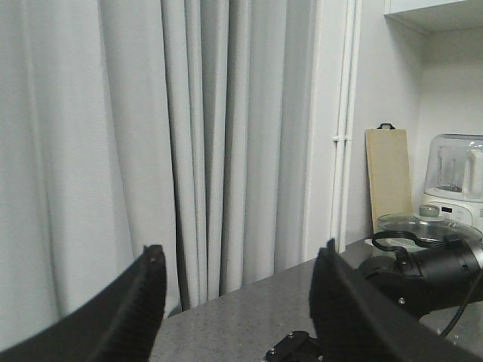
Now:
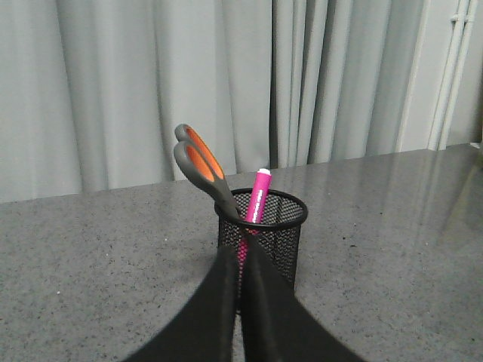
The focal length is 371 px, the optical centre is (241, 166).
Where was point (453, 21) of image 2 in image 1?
[335, 141]
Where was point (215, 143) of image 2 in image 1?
hidden
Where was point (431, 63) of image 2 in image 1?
[322, 177]
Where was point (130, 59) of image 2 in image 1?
[16, 239]
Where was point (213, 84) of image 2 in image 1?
[113, 244]
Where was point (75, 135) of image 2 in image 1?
out of view
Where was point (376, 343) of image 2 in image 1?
out of view
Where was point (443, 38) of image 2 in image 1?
[329, 155]
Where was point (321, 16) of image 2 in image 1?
[219, 157]
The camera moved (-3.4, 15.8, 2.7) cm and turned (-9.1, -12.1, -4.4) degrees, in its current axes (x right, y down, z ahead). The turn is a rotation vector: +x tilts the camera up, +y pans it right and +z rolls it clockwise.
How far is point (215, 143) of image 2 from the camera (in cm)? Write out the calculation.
Same point in image 1: hidden, so can't triangulate
Estimated depth ≈ 68.4 cm
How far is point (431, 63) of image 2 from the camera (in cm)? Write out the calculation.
Same point in image 1: (322, 177)
Lens distortion: small
Without the rotation = (322, 177) rotated by (9.1, 12.1, 4.4) degrees = (412, 126)
Parallax in y = 126 - 63 = 63 px
Pixels from centre = 126 - 166 = -40 px
Depth = (focal length × move down - pixels from centre × move ahead) / parallax = (371 × 15.8 - (-40) × 2.7) / 63 = (5861.8 - (-108)) / 63 = 5969.8 / 63 = 94.8 cm
